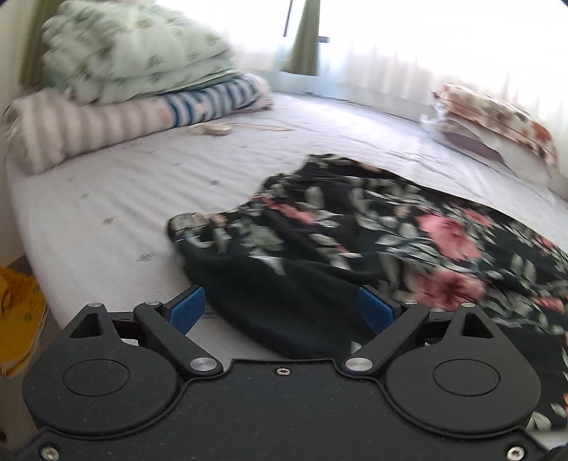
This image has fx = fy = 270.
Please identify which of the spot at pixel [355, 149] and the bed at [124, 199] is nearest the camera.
bed at [124, 199]
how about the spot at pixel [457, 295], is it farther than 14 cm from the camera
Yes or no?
yes
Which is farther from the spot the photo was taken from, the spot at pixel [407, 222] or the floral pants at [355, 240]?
spot at pixel [407, 222]
